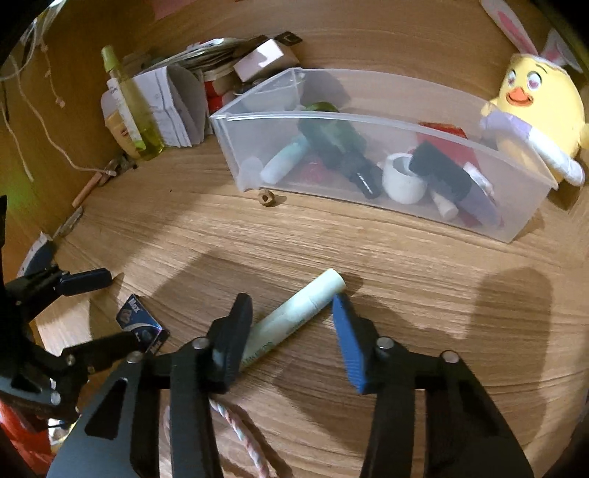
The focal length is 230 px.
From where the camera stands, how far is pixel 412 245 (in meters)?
0.143

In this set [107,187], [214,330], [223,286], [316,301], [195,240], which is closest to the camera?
[214,330]

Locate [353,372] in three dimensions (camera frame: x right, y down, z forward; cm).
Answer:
(2.3, 4.8, 7.2)

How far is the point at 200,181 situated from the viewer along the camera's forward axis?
0.753 feet

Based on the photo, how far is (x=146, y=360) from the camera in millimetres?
65

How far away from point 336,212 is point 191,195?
0.147 metres

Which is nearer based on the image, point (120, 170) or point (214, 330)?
point (214, 330)

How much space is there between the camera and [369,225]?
15.9 centimetres

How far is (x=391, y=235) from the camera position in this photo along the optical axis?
151 millimetres

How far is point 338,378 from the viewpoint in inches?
4.02

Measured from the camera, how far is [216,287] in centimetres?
14.7

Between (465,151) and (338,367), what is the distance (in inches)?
5.55

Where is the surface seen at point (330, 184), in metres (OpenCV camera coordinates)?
(0.030, -0.045, 0.165)

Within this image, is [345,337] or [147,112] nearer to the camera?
[345,337]

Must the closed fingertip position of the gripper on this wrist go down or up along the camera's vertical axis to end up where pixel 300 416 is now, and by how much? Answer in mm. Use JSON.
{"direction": "down", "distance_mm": 53}

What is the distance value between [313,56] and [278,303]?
13.88 inches

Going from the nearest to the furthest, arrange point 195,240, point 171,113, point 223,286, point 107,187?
1. point 223,286
2. point 195,240
3. point 171,113
4. point 107,187

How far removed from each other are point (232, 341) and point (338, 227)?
0.112 meters

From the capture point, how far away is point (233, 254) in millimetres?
162

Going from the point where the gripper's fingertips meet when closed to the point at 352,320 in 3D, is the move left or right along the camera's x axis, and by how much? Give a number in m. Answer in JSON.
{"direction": "right", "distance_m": 0.025}

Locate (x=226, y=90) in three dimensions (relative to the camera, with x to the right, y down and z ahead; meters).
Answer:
(-0.093, -0.223, 0.267)

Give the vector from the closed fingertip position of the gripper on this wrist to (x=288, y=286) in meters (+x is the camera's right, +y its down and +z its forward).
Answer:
(-0.003, -0.010, 0.011)

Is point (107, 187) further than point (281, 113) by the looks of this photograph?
Yes

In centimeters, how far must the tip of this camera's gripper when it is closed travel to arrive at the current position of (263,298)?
2.0

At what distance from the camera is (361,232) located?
15.7 centimetres

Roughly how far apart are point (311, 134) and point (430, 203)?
0.097 m

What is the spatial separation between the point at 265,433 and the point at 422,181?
0.177 meters
